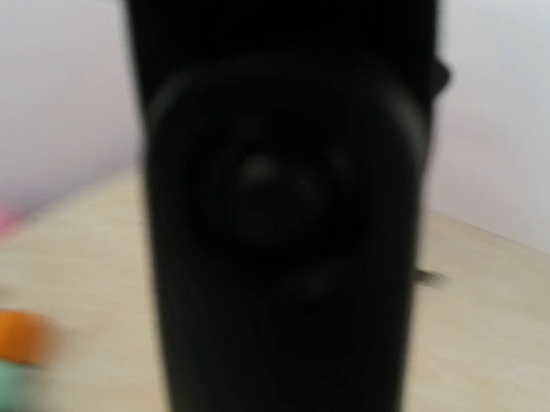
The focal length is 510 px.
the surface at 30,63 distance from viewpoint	56.1 centimeters
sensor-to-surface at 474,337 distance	40.2 centimeters
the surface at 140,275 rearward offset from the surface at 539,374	11.8 centimeters
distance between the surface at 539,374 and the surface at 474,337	6.3 centimeters
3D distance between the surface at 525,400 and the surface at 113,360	32.4 centimeters
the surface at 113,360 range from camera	38.8 centimeters
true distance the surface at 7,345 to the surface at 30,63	35.3 centimeters
